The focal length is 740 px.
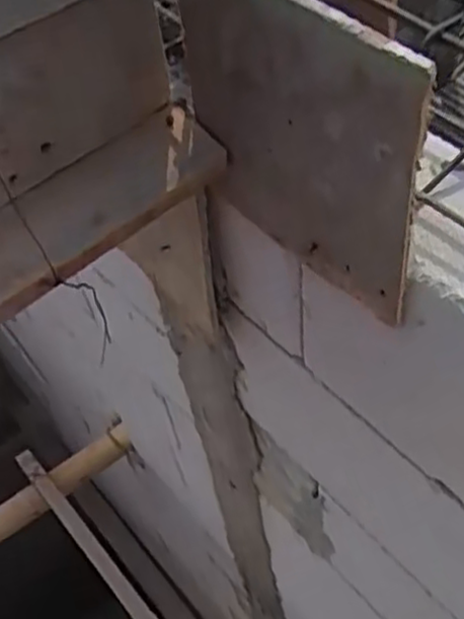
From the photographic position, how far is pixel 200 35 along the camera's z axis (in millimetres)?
467

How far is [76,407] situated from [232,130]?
1.754m

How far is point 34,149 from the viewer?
0.461m

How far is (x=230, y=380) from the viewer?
2.603 ft

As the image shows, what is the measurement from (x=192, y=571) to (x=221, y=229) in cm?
188.0

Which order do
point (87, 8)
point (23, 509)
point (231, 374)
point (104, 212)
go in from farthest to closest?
1. point (23, 509)
2. point (231, 374)
3. point (104, 212)
4. point (87, 8)

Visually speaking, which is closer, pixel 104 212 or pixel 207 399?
pixel 104 212

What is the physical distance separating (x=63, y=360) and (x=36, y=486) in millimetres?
536

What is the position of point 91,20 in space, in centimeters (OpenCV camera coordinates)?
(-7.7, -16.0, 43.0)

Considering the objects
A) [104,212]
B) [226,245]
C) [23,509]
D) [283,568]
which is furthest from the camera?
[23,509]

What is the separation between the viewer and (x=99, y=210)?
0.465m

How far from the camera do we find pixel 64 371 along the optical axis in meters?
2.049

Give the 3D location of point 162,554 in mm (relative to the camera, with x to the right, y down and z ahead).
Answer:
(-217, 764, 2279)

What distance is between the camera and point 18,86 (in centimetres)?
42.9

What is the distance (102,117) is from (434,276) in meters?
0.229

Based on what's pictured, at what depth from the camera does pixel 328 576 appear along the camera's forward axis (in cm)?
128.8

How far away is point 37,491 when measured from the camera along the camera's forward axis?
5.028 ft

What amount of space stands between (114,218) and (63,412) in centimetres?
179.8

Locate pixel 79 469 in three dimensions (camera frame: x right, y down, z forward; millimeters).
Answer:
(-332, 349, 1614)

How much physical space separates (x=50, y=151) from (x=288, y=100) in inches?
5.92

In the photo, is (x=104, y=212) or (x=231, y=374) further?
(x=231, y=374)

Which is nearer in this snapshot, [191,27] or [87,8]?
[87,8]

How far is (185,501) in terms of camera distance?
6.753 feet
